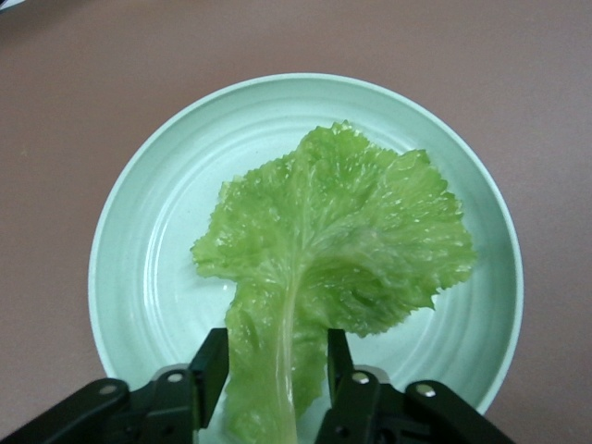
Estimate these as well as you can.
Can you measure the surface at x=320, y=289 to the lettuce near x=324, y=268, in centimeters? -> 0.9
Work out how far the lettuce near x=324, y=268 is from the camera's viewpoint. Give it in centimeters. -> 16.5
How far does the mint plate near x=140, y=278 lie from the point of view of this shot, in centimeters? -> 17.1
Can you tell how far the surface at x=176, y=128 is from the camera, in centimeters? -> 18.7
